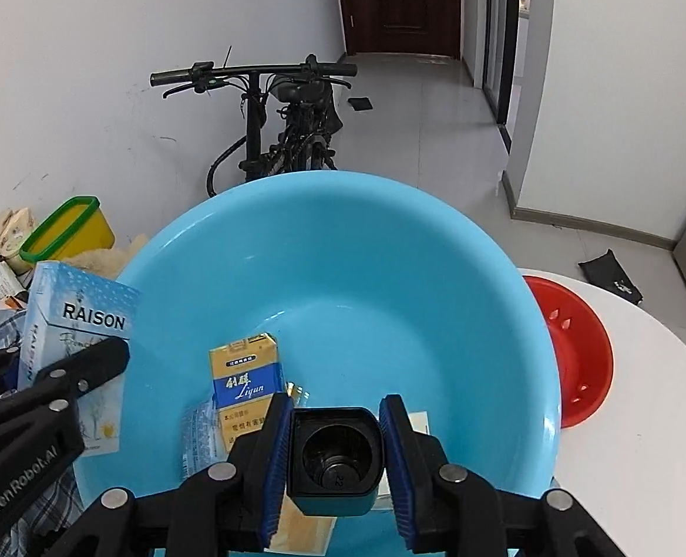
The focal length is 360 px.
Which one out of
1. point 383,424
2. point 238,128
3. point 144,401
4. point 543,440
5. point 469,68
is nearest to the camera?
point 383,424

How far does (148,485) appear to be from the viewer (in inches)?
7.93

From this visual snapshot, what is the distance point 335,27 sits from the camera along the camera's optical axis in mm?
2873

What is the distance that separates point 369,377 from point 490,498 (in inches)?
8.77

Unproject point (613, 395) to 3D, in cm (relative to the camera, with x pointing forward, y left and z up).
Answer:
(27.6, -27.7, -11.0)

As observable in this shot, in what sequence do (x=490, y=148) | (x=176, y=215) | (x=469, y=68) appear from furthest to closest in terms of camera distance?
1. (x=469, y=68)
2. (x=490, y=148)
3. (x=176, y=215)

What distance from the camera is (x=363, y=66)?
10.170 ft

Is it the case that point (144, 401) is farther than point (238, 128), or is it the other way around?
point (238, 128)

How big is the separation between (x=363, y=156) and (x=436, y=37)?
236.0 centimetres

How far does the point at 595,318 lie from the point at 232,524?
0.365 m

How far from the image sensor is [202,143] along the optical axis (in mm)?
1261

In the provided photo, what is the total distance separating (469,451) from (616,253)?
5.571ft

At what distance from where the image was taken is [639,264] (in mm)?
1289

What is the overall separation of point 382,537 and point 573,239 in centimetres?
165.5

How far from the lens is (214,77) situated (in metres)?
0.700

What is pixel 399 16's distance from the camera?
298.7 centimetres

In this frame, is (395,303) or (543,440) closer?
(543,440)

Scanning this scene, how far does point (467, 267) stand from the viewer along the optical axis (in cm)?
20.5

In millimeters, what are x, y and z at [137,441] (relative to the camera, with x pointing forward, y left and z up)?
(219, 155, -120)

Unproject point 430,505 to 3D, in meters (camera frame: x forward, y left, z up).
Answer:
(0.066, -0.020, -0.049)

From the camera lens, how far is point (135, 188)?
36.98 inches

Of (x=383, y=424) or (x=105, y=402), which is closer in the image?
(x=383, y=424)

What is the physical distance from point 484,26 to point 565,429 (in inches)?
121.76
